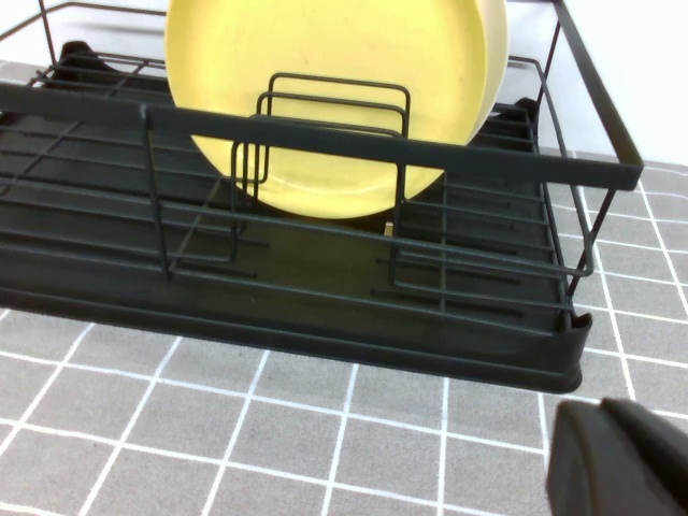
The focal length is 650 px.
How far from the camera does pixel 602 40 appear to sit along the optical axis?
510mm

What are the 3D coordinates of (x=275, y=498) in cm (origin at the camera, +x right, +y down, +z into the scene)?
(-2.9, 9.8, 28.4)

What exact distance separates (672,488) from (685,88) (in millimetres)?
521

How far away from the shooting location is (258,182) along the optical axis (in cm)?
41.5

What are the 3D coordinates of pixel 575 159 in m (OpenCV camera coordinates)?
(0.096, -0.046, 0.269)

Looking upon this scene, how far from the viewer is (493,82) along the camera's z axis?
0.37 m

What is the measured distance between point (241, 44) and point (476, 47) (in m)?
0.14

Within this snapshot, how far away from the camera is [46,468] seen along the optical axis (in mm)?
284

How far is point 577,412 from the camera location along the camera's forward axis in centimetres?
10.9

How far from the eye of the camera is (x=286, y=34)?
1.248 feet

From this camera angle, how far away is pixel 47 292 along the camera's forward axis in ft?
1.17

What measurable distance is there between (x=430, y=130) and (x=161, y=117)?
0.579 ft

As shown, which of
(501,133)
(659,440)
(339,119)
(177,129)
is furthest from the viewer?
(501,133)

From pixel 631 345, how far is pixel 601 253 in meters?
0.09

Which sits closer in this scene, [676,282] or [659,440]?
[659,440]

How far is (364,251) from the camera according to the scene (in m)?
0.40

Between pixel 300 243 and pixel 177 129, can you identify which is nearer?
pixel 177 129

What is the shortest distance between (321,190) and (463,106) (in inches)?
4.11

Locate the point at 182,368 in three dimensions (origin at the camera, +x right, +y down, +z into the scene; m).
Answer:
(-0.081, 0.049, 0.331)

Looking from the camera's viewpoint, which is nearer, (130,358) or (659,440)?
(659,440)

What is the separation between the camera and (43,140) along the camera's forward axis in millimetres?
466

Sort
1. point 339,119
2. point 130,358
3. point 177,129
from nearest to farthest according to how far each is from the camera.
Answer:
point 177,129
point 130,358
point 339,119

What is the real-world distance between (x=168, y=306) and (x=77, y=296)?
0.161 ft
